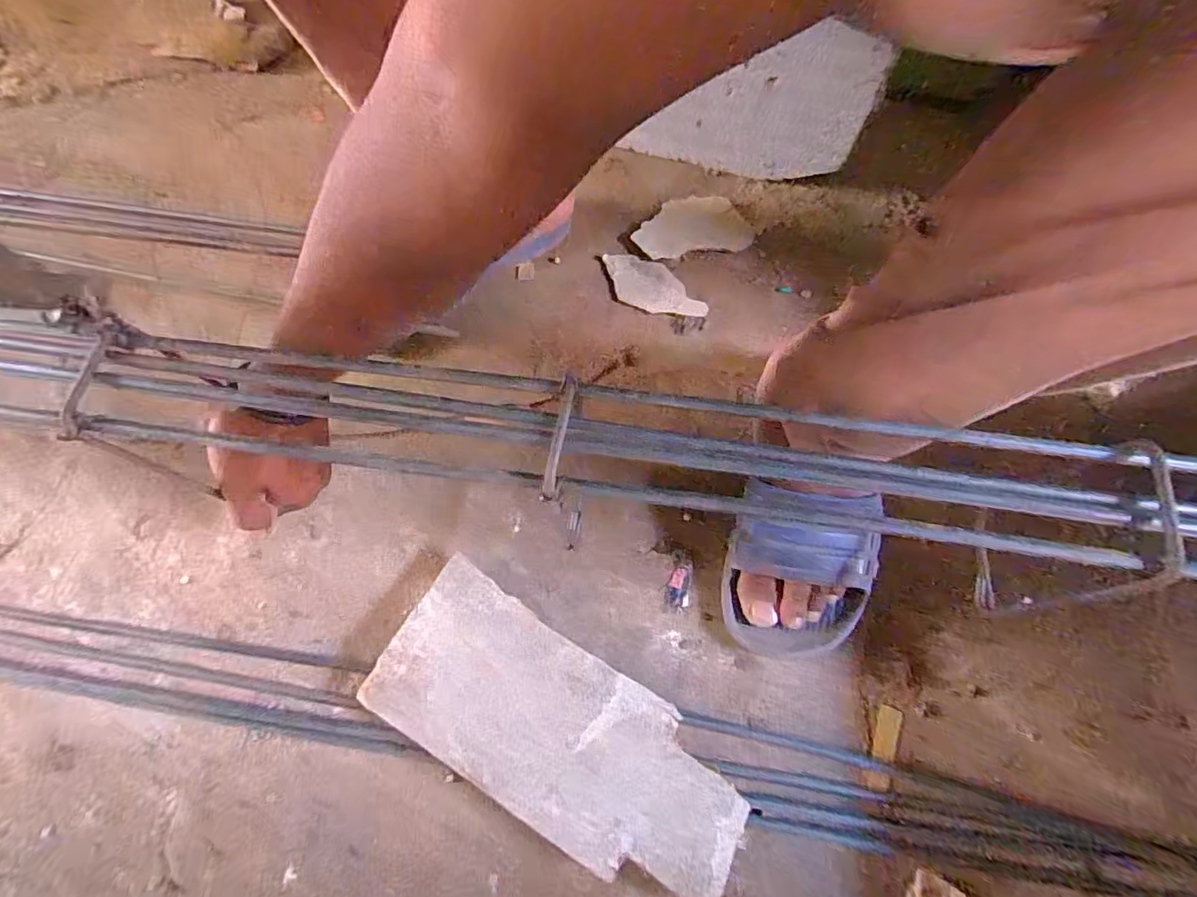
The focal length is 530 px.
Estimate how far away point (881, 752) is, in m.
0.371
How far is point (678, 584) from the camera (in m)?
0.411
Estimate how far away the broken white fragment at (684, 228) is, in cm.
54.7
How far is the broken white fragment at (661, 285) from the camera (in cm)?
51.8
